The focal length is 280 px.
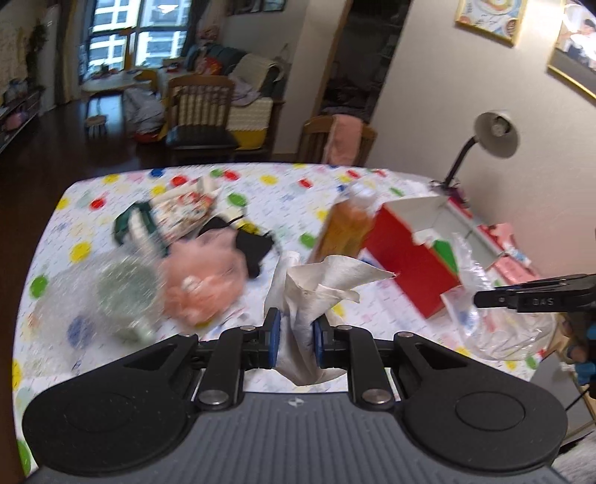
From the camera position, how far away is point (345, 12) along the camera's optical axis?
164.1cm

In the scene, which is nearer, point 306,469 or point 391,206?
point 306,469

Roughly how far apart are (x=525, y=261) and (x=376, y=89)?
9.645ft

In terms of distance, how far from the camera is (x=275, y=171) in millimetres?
723

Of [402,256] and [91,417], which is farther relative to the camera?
[402,256]

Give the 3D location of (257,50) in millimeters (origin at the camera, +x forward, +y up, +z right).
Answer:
(2317, 2028, -393)

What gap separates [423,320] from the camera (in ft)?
1.486

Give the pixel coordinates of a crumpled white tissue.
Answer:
[320, 286]

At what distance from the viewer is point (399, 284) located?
500 millimetres

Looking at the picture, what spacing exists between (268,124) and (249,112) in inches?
10.32

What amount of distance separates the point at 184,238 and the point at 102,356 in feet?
0.821

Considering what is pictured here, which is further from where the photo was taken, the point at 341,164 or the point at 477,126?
the point at 341,164

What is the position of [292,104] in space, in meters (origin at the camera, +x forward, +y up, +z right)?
(2.121, 1.205, -0.028)

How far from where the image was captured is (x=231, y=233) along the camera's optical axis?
37.3cm

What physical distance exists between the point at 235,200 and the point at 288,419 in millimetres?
562

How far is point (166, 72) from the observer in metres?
3.109

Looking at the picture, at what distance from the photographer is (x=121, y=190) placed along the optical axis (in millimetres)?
522

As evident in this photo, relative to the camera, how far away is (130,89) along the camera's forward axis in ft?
6.113

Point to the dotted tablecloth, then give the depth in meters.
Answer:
[283,190], 0.656 meters

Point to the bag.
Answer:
(495, 316)
